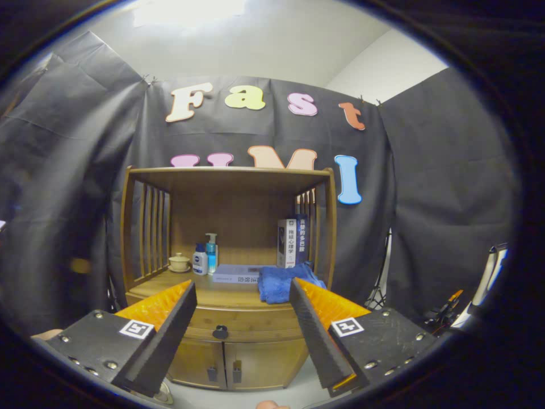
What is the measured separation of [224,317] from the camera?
35.3 cm

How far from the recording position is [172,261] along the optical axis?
59.3 cm

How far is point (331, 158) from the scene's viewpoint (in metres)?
1.031

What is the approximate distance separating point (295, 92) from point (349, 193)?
3.056ft

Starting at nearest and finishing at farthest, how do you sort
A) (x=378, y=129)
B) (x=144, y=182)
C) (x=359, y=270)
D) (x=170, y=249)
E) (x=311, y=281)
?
1. (x=311, y=281)
2. (x=144, y=182)
3. (x=170, y=249)
4. (x=359, y=270)
5. (x=378, y=129)

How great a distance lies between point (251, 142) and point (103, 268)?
1.095 metres

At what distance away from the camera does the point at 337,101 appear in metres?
1.202

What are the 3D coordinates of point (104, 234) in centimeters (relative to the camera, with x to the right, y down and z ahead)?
(-78.6, 15.6, 60.2)

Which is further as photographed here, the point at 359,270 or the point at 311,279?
the point at 359,270

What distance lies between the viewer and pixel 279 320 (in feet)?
1.223

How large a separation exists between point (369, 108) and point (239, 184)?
148.4 centimetres

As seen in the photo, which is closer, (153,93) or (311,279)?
(311,279)

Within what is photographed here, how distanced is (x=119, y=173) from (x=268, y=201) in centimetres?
77.0

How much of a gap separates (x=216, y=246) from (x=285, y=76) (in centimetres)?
192.5

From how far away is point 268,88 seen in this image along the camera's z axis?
1.119 m

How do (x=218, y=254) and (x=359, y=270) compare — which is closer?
(x=218, y=254)

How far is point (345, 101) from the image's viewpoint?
4.018 feet

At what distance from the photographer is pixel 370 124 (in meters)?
1.191

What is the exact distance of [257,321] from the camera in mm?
364

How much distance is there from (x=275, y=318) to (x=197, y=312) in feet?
0.622

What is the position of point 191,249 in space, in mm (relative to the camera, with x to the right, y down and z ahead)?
(-335, 217, 706)

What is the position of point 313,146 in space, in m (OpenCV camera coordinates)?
(0.249, -0.386, 1.030)

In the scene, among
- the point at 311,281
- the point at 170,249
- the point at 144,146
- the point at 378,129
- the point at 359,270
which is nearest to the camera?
the point at 311,281
